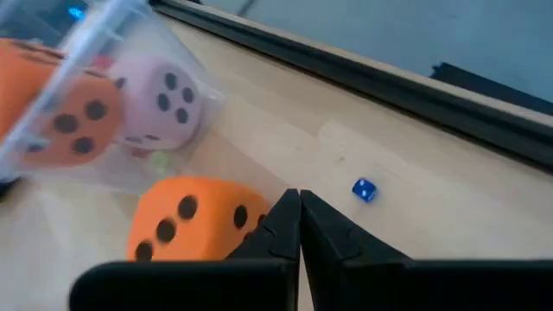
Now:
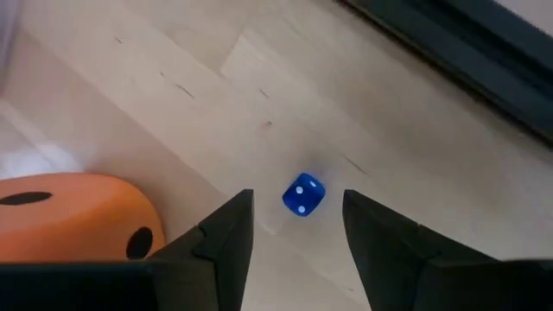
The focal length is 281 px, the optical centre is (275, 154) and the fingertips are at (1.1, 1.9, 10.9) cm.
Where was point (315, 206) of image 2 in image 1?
[372, 192]
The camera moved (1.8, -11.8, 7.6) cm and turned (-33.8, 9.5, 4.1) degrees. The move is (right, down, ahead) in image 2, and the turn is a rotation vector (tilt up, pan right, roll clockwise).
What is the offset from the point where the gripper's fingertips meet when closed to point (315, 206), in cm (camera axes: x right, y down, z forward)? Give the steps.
In image 1: (372, 192)
Lens distortion: small
Corrected for the turn = (372, 192) rotated by (33.8, -9.5, -4.1) degrees = (325, 12)
Disparity in y = 12 − 206 = -194 px
Pixels from centre = 12 − 154 = -142 px
Depth = (focal length × move down − pixels from centre × move ahead) / disparity = (281 × (-11.8) − (-142) × 7.6) / (-194) = (-3315.8 − (-1079.2)) / (-194) = -2236.6 / (-194) = 11.5 cm
Right of the camera = (x − centre x) × depth / focal length = (315 − 275) × 11.5 / 281 = 1.6 cm
Down from the camera = (y − centre y) × depth / focal length = (206 − 154) × 11.5 / 281 = 2.1 cm
Offset = (right, down, depth) − fingertips = (1.6, 2.1, 11.5) − (1.1, 1.9, 10.9) = (0.5, 0.2, 0.6) cm
Is that point where the fingertips would close? yes
